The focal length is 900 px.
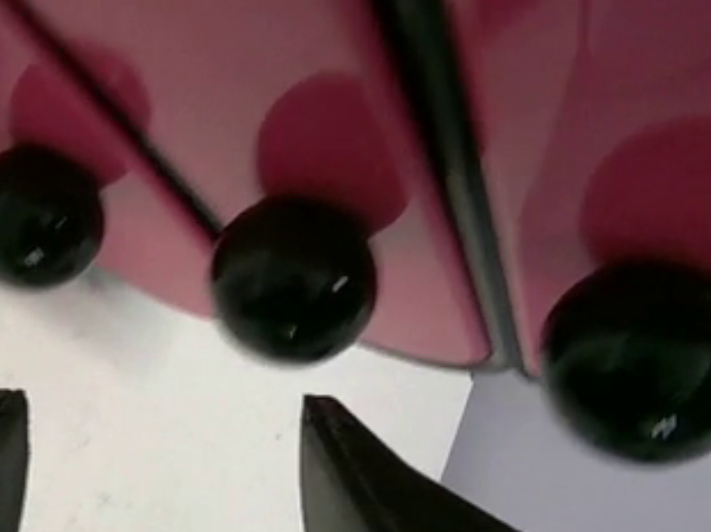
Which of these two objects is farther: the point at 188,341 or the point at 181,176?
the point at 188,341

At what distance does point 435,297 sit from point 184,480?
203 millimetres

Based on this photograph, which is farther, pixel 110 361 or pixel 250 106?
pixel 110 361

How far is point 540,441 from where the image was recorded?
898 mm

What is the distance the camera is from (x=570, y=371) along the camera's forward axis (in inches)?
5.51

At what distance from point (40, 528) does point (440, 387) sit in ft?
1.70

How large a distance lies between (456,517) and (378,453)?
0.073ft

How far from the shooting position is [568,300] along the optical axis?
14.4cm

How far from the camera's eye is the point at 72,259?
176 millimetres

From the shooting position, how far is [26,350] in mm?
242

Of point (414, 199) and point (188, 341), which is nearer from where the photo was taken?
point (414, 199)

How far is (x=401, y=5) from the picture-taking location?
10.2cm

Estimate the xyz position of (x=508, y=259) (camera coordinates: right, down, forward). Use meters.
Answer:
(0.025, -0.001, 0.158)

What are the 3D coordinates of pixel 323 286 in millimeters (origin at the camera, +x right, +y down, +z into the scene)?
(-6, 3, 152)

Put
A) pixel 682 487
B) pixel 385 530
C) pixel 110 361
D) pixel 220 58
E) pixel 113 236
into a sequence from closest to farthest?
pixel 385 530 → pixel 220 58 → pixel 113 236 → pixel 110 361 → pixel 682 487

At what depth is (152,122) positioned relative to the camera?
0.480 feet

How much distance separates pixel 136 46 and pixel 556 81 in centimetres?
5.6

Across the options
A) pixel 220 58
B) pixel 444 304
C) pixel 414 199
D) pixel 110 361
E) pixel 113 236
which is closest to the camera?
pixel 220 58

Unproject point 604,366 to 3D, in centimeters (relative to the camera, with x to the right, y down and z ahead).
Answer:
(3.5, 1.5, 13.7)

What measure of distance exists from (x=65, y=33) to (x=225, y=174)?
4.1 cm

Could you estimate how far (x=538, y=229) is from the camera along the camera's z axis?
142mm

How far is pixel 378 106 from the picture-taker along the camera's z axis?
12.1 cm

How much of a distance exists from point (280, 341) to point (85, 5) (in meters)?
0.06
